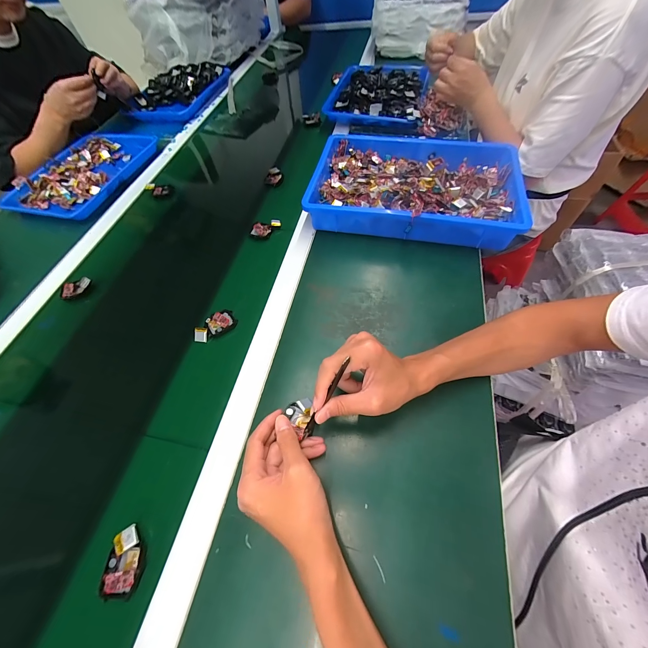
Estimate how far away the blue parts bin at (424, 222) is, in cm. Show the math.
Edges: (305, 190), (533, 221)
True size across the view: about 44.6 cm
Size in the image = sqrt((533 - 305)^2 + (221 - 190)^2) = 230 px
Focal length: about 280 px
Distance from the camera = focal length * true size / size in the image = 280 * 44.6 / 230 = 54.3 cm
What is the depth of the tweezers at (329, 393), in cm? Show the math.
Edges: (347, 357), (304, 439)
True size across the view: about 10.2 cm
Size in the image = sqrt((347 - 304)^2 + (439 - 357)^2) = 93 px
Distance from the camera = focal length * true size / size in the image = 280 * 10.2 / 93 = 30.7 cm
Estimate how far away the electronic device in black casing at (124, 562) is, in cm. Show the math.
Edges: (136, 524), (113, 598)
True size across the view: about 8.1 cm
Size in the image = sqrt((136 - 113)^2 + (598 - 524)^2) = 77 px
Distance from the camera = focal length * true size / size in the image = 280 * 8.1 / 77 = 29.5 cm
